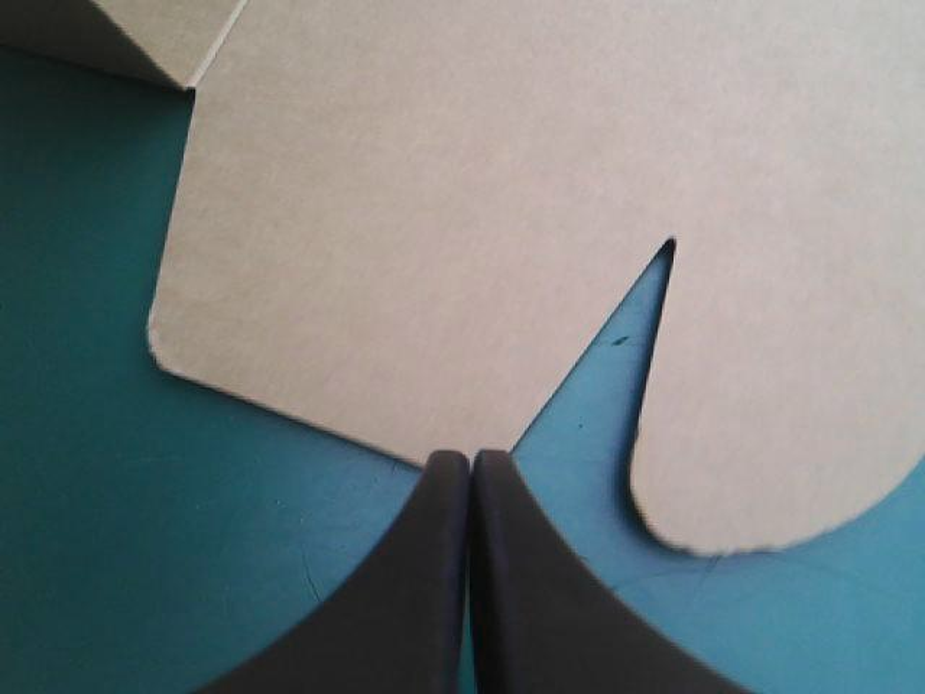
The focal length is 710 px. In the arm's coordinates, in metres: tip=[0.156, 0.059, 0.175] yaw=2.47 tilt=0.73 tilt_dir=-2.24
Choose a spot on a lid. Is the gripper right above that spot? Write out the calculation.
Lid: pixel (435, 217)
Where the gripper would land: (461, 537)
Gap right in the picture ≈ -0.011 m
Gap up in the picture ≈ 0.105 m
Picture right, in the arm's axes = (cos(yaw), sin(yaw)) = (cos(2.47), sin(2.47)) = (-0.783, 0.622)
Picture up, in the arm's axes = (-sin(yaw), cos(yaw)) = (-0.622, -0.783)
Move = gap right × picture right + gap up × picture up = -0.011 × (-0.783, 0.622) + 0.105 × (-0.622, -0.783) = (-0.057, -0.089) m
Goal = tip + move = (0.156, 0.059) + (-0.057, -0.089) = (0.099, -0.030) m
Distance to move = √((-0.057)² + (-0.089)²) = 0.106 m
Lined up (within 0.02 m)? 0.106 ≥ 0.02, so no
